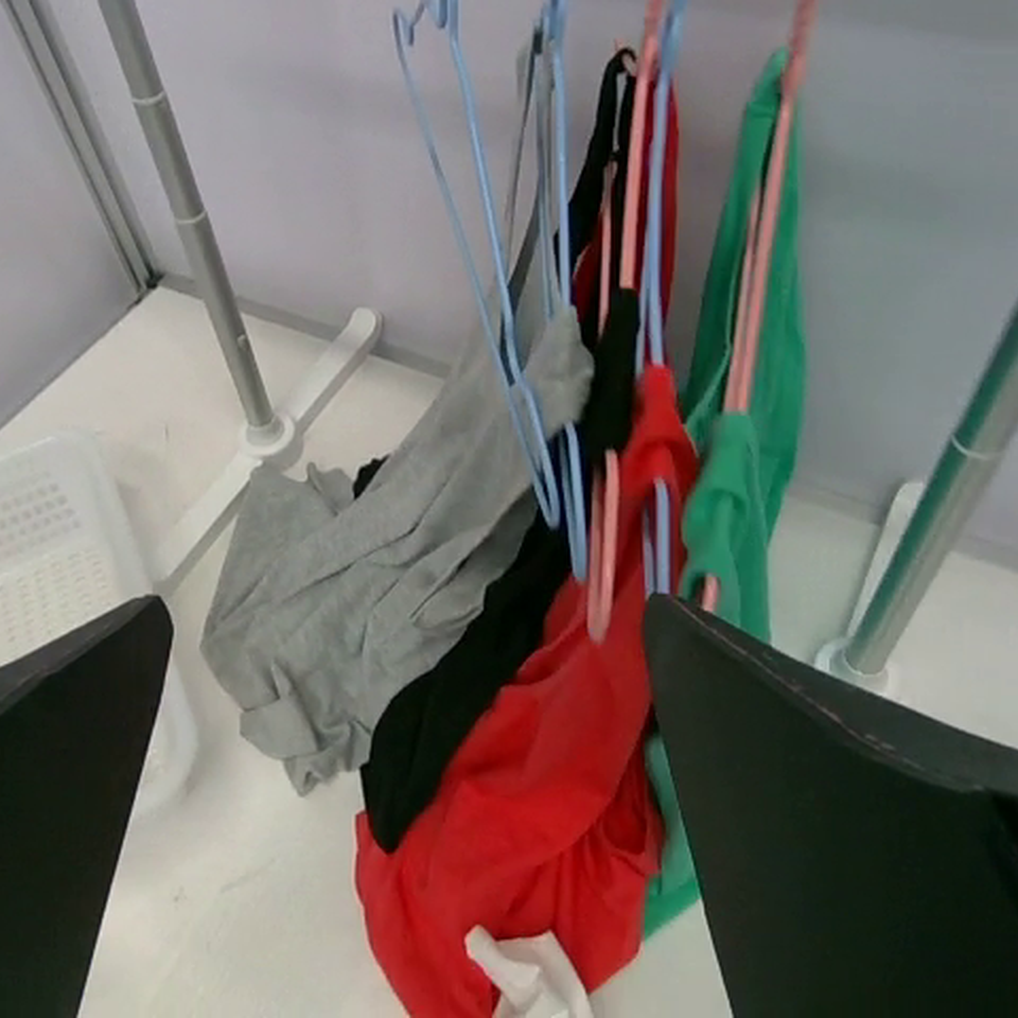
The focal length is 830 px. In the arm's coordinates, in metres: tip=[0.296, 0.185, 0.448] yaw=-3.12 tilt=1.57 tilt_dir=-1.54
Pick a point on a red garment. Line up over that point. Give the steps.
Red garment: pixel (537, 838)
Where the gripper would land: (491, 1014)
Error right in the image ≈ 0.034 m
Error up in the image ≈ 0.082 m
Image right, in the arm's axes = (cos(yaw), sin(yaw)) = (cos(-3.12), sin(-3.12)) = (-1.000, -0.022)
Image up, in the arm's axes = (-sin(yaw), cos(yaw)) = (0.022, -1.000)
Move = error right * image right + error up * image up = 0.034 * (-1.000, -0.022) + 0.082 * (0.022, -1.000) = (-0.032, -0.083) m
New position = tip + move = (0.296, 0.185) + (-0.032, -0.083) = (0.264, 0.102) m
Length of the move = sqrt((-0.032)^2 + (-0.083)^2) = 0.089 m
Lined up before moving (within 0.02 m)? 0.089 >= 0.02, so no
